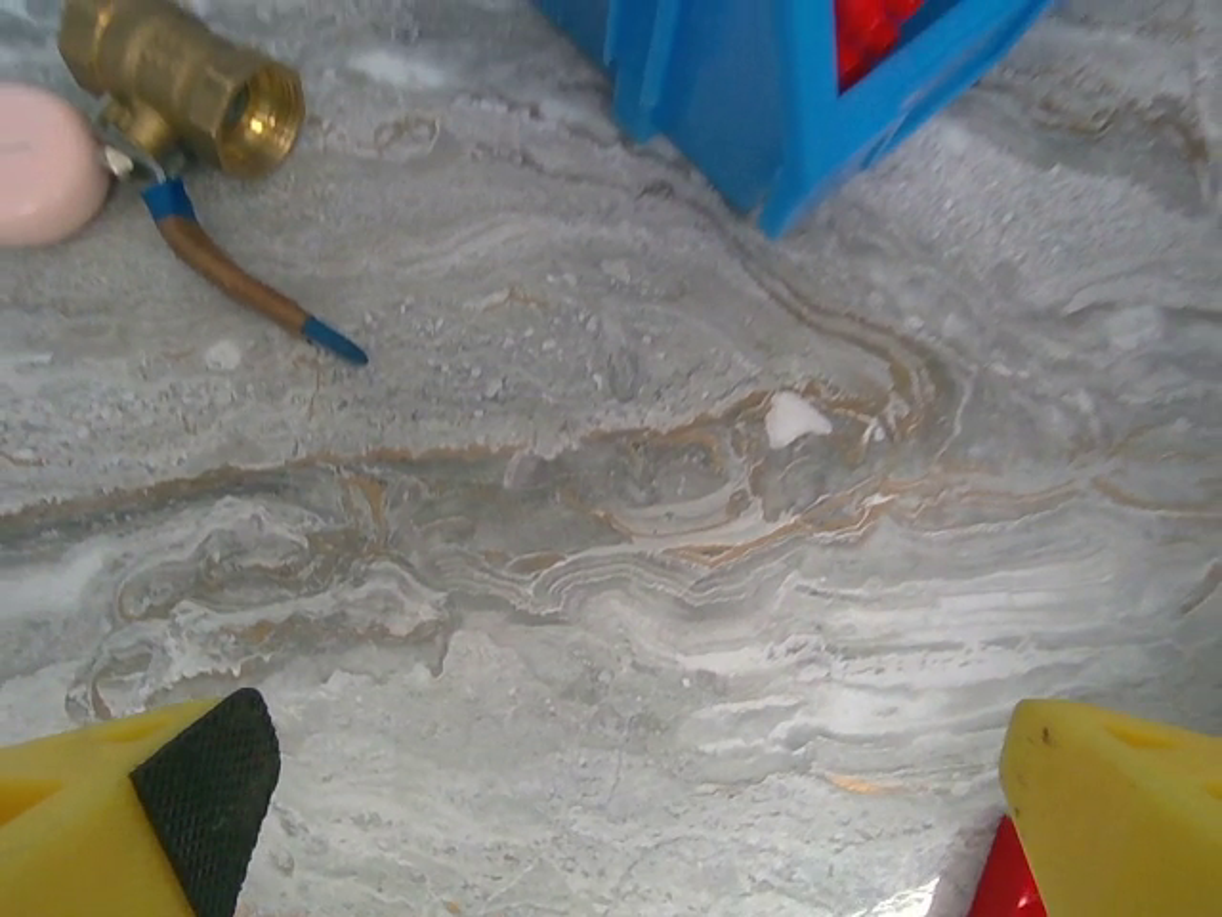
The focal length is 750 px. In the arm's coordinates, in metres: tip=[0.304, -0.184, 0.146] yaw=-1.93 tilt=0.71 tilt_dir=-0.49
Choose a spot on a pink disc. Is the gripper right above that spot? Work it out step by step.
Pink disc: at (39, 163)
Where the gripper would land: (580, 690)
Error right in the picture ≈ -0.161 m
Error up in the picture ≈ 0.147 m
Picture right, in the arm's axes = (cos(yaw), sin(yaw)) = (cos(-1.93), sin(-1.93)) = (-0.352, -0.936)
Picture up, in the arm's axes = (-sin(yaw), cos(yaw)) = (0.936, -0.352)
Move = error right × picture right + error up × picture up = -0.161 × (-0.352, -0.936) + 0.147 × (0.936, -0.352) = (0.194, 0.099) m
Goal = tip + move = (0.304, -0.184) + (0.194, 0.099) = (0.498, -0.085) m
Length of the move = √(0.194² + 0.099²) = 0.218 m
Lined up (within 0.02 m)? 0.218 ≥ 0.02, so no
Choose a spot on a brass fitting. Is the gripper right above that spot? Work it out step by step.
Brass fitting: at (191, 86)
Where the gripper would land: (580, 690)
Error right in the picture ≈ -0.115 m
Error up in the picture ≈ 0.165 m
Picture right, in the arm's axes = (cos(yaw), sin(yaw)) = (cos(-1.93), sin(-1.93)) = (-0.352, -0.936)
Picture up, in the arm's axes = (-sin(yaw), cos(yaw)) = (0.936, -0.352)
Move = error right × picture right + error up × picture up = -0.115 × (-0.352, -0.936) + 0.165 × (0.936, -0.352) = (0.195, 0.050) m
Goal = tip + move = (0.304, -0.184) + (0.195, 0.050) = (0.499, -0.134) m
Length of the move = √(0.195² + 0.050²) = 0.201 m
Lined up (within 0.02 m)? 0.201 ≥ 0.02, so no
